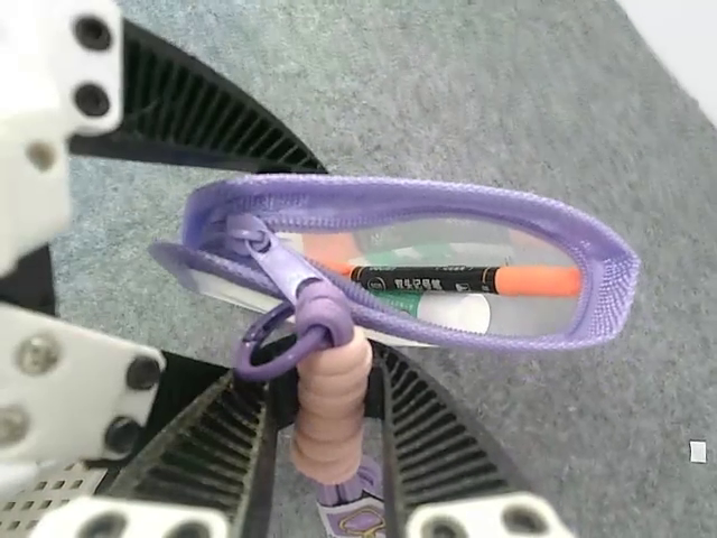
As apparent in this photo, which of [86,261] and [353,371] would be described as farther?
[86,261]

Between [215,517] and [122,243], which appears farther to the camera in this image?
[122,243]

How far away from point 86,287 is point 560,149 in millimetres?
358

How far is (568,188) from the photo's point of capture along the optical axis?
39.5 cm

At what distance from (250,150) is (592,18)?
43.1cm

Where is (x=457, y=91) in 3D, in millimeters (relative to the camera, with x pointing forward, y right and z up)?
(413, 85, 140)

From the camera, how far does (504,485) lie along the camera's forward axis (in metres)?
0.08

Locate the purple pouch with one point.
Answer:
(448,206)

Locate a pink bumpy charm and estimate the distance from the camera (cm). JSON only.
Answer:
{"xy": [327, 426], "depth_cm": 12.2}

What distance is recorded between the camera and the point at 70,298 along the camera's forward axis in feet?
1.04

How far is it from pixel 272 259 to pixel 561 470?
28.2cm

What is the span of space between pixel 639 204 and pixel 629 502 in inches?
8.50

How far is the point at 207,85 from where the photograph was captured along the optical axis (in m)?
0.13

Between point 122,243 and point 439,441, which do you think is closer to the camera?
point 439,441

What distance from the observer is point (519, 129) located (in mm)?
407

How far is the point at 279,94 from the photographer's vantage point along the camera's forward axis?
1.294 feet

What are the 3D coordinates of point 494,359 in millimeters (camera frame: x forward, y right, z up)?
(347, 96, -65)

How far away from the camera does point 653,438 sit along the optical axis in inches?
13.39

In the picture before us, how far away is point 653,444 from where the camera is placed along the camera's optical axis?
33.9 cm
